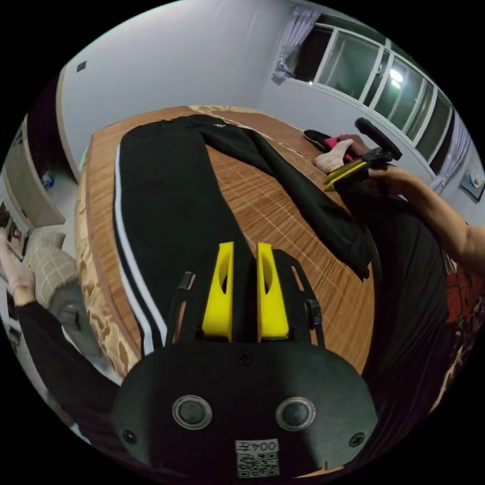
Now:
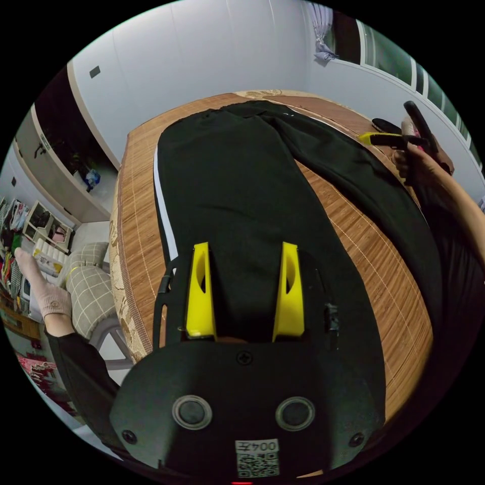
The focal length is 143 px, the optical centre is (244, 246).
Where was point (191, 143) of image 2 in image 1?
[145, 147]
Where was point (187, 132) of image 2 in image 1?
[143, 138]
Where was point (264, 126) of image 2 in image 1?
[199, 136]
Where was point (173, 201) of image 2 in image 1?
[129, 182]
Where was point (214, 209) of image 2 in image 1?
[155, 185]
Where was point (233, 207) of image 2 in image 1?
[166, 184]
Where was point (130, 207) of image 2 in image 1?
[96, 189]
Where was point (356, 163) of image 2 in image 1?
[263, 160]
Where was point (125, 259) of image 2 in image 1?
[91, 219]
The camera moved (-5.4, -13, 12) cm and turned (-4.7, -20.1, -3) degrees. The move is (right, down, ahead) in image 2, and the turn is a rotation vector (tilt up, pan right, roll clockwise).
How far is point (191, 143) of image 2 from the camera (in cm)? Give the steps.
Match in image 1: (145, 147)
Lens distortion: too large to triangulate
Estimated depth ≈ 32.0 cm
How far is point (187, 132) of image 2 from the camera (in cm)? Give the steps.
Match in image 1: (143, 138)
Lens distortion: too large to triangulate
Estimated depth ≈ 36.3 cm
